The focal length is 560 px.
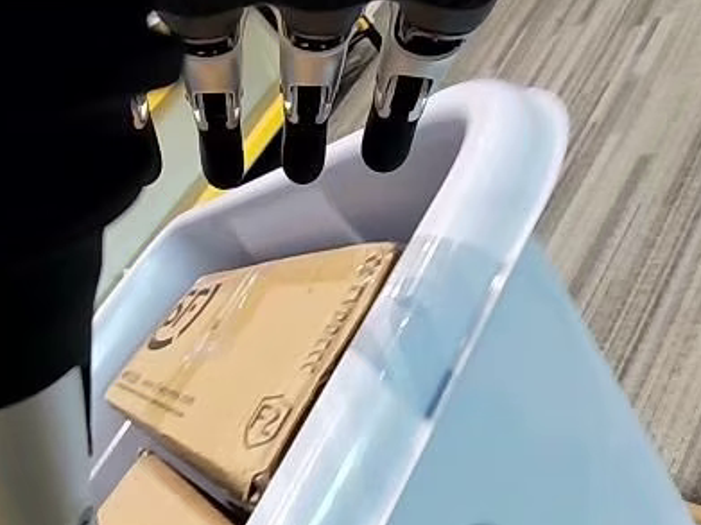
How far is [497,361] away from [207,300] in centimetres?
23.3

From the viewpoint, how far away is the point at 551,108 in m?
0.218

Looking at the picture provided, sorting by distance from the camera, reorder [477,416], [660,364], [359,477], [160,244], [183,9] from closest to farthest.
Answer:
[183,9], [359,477], [477,416], [160,244], [660,364]

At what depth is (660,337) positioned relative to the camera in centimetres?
74.3

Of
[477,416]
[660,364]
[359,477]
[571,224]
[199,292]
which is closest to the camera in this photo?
[359,477]

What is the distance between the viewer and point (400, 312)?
17.7cm

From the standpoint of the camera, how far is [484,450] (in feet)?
0.704

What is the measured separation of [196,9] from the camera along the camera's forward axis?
0.319 feet

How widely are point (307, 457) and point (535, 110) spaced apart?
0.146 metres

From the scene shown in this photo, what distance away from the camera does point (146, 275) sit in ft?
1.591

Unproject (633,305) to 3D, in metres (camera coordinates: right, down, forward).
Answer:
(0.361, 0.056, 0.799)

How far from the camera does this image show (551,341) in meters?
0.243

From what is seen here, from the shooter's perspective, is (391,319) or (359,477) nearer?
(359,477)

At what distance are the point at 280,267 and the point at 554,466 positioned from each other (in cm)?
17.3

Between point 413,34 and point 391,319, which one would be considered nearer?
point 413,34

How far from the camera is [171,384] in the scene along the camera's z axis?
32.5cm

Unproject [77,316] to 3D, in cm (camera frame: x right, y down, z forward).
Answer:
(-3.1, 0.6, 6.1)

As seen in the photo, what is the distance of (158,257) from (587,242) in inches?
26.99

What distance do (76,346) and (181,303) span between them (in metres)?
0.385

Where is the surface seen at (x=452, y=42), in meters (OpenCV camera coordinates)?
(0.022, -0.048, 0.129)

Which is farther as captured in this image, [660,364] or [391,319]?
[660,364]

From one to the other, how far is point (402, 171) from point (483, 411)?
121mm

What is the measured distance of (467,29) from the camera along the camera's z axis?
12.0 centimetres
